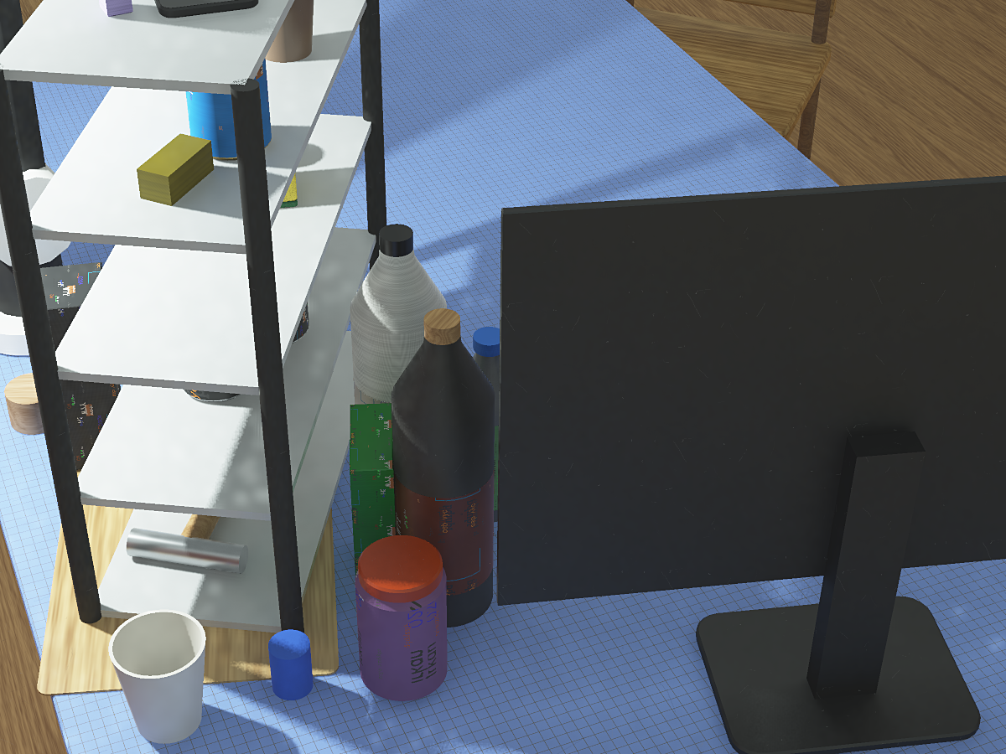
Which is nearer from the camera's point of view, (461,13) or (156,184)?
(156,184)

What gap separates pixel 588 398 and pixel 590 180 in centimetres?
96.6

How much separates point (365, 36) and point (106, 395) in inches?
17.11

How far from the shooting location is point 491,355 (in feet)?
5.136

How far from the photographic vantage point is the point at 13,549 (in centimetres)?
162.6

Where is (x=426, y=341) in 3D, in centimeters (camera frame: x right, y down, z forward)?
(-6.3, -2.9, 140.2)

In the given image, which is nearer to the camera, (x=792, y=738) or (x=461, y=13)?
(x=792, y=738)

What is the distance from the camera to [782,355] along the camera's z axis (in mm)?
1273

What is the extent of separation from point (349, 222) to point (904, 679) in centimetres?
94.1

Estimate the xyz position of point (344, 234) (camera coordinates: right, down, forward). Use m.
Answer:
(-0.169, -0.151, 1.812)

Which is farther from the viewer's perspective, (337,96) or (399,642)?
(337,96)

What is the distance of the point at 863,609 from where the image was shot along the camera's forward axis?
4.631 feet

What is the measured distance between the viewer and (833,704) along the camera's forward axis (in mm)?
1465

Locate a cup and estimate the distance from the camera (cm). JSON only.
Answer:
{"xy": [159, 653], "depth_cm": 145.2}

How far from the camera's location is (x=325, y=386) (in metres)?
1.599

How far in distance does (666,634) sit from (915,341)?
1.323 feet

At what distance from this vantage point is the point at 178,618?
1433 mm

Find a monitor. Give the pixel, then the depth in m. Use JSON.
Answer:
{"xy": [764, 433], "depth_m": 1.317}

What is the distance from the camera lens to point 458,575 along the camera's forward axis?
4.963ft
